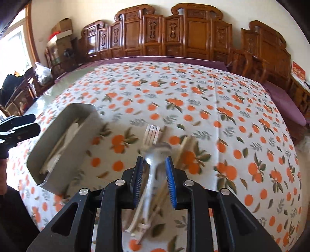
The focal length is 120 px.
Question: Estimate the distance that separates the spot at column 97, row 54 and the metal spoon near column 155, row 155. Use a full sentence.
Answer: As the crow flies, the spot at column 97, row 54 to the metal spoon near column 155, row 155 is 1760 mm.

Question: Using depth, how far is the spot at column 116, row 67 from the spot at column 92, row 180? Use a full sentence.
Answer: The distance separating the spot at column 116, row 67 and the spot at column 92, row 180 is roughly 606 mm.

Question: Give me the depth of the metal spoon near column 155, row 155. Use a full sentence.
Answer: The photo places the metal spoon near column 155, row 155 at a depth of 186 mm.

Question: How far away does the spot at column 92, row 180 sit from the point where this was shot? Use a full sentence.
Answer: From the look of it, the spot at column 92, row 180 is 178 mm from the camera.

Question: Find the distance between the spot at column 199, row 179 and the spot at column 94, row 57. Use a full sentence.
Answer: Measured point to point, the spot at column 199, row 179 and the spot at column 94, row 57 are 1871 mm apart.

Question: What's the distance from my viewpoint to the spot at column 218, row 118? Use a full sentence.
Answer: The depth of the spot at column 218, row 118 is 253 mm.

